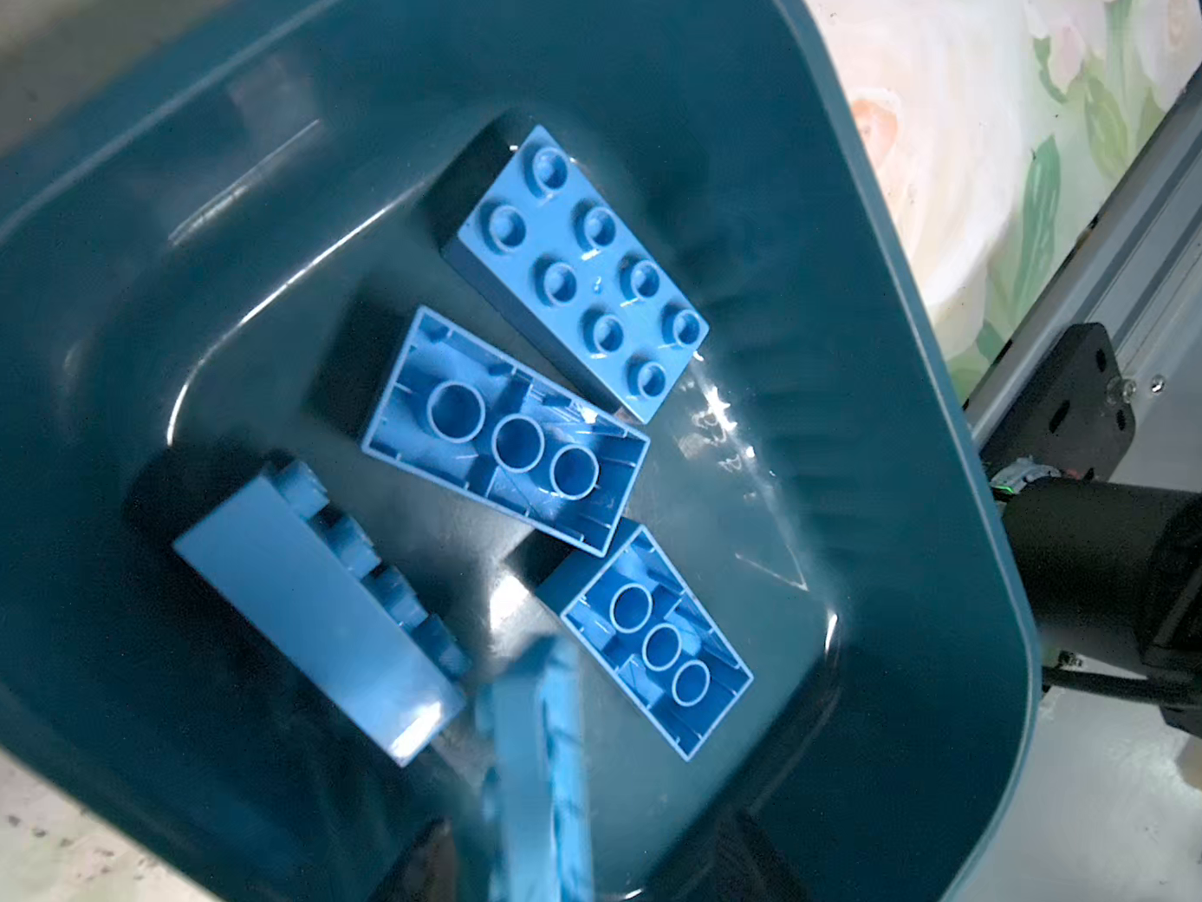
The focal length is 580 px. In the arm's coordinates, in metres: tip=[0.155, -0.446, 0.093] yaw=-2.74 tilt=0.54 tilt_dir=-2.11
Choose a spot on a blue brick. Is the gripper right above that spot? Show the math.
Blue brick: pixel (544, 250)
Spot straight below the gripper: (463, 659)
Offset right in the image ≈ 0.017 m
Offset up in the image ≈ 0.096 m
Image right, in the arm's axes = (cos(yaw), sin(yaw)) = (cos(-2.74), sin(-2.74)) = (-0.920, -0.391)
Image up, in the arm's axes = (-sin(yaw), cos(yaw)) = (0.391, -0.920)
Move = offset right · image right + offset up · image up = 0.017 · (-0.920, -0.391) + 0.096 · (0.391, -0.920) = (0.022, -0.095) m
New position = tip + move = (0.155, -0.446) + (0.022, -0.095) = (0.177, -0.541) m
Distance to move = √(0.022² + (-0.095)²) = 0.098 m
Lined up (within 0.02 m)? 0.098 ≥ 0.02, so no
